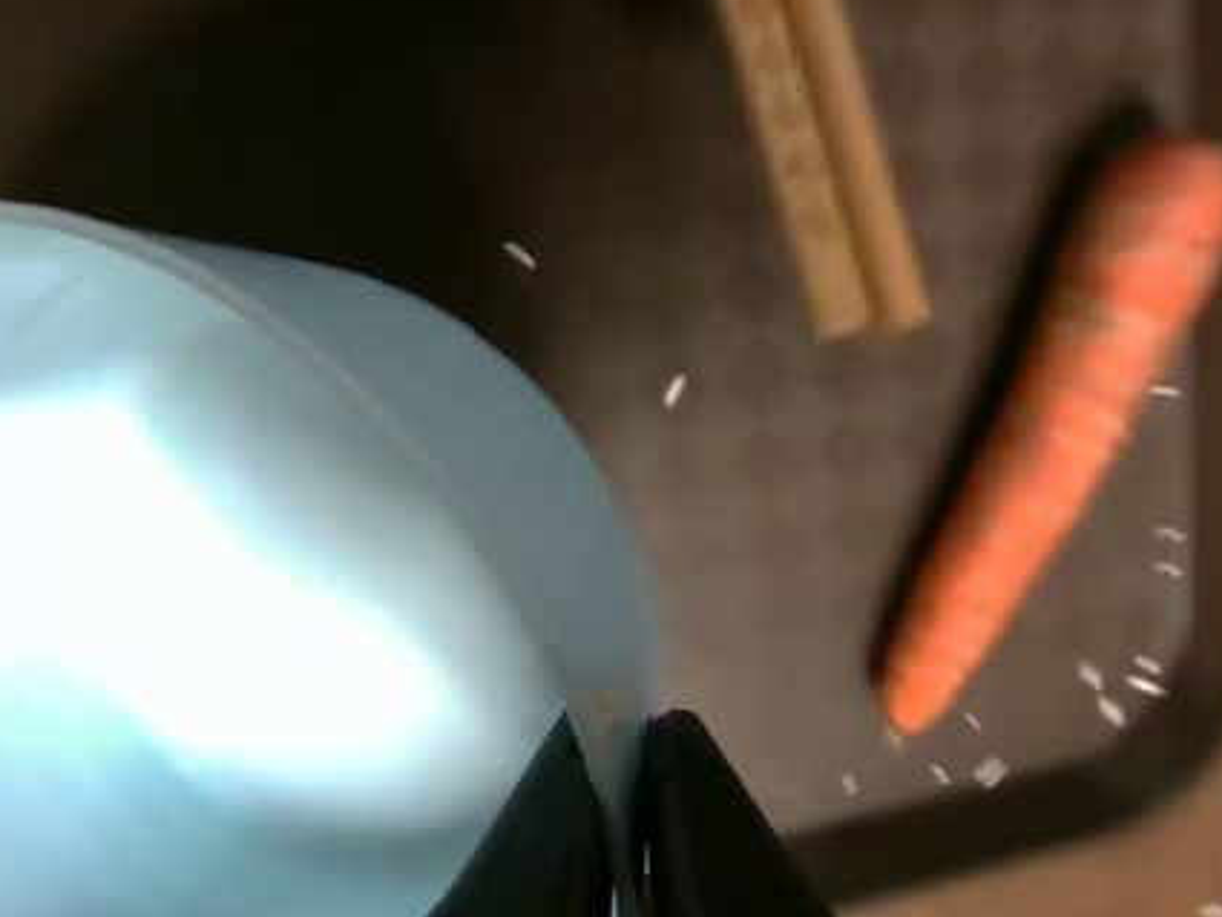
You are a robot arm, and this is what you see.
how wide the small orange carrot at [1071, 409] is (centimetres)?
About 2.2 centimetres, judging by the image.

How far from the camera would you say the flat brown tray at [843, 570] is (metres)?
It's 0.197 metres away.

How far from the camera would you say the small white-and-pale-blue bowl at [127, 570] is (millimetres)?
It's 137 millimetres away.

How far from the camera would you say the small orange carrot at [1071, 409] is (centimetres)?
Maybe 17.6 centimetres.

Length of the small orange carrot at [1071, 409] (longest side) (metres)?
Roughly 0.128 metres.

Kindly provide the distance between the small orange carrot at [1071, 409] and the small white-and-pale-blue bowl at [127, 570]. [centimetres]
Straight line: 16.5 centimetres.

